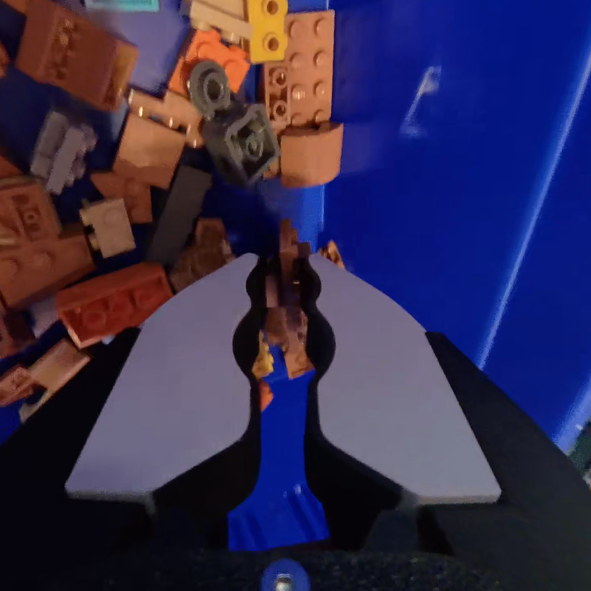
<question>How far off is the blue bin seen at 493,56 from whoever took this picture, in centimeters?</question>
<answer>I'd say 8.8 cm.</answer>
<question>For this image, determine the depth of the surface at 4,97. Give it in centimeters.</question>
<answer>9.9 cm, roughly.</answer>
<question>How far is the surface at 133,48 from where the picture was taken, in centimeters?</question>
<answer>10.0 cm.</answer>
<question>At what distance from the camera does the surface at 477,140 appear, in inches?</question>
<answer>3.8 in from the camera.</answer>
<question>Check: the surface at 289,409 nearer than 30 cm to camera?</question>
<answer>Yes</answer>
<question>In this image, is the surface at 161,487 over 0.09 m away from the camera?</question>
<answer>No</answer>
